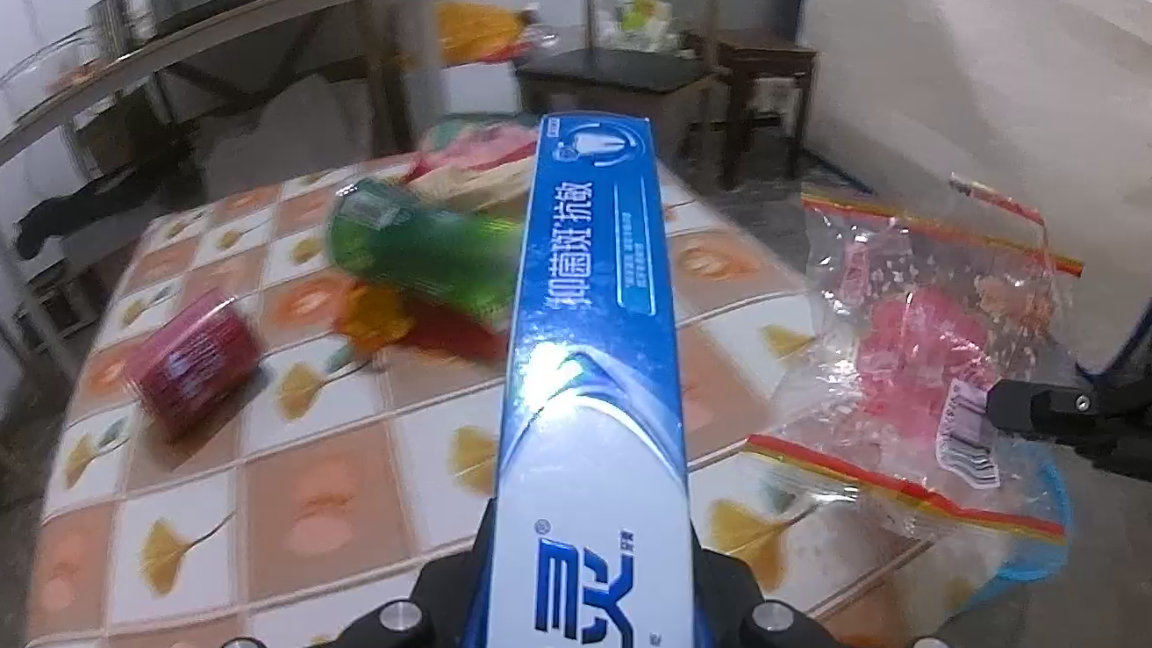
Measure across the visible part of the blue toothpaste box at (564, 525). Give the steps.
Real size ≈ 3.3 cm
Endpoints: (493, 525), (690, 525)
Size in pixels = 690 - 493 = 197 px
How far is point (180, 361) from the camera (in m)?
0.262
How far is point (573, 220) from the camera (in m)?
0.134
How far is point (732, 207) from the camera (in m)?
1.387
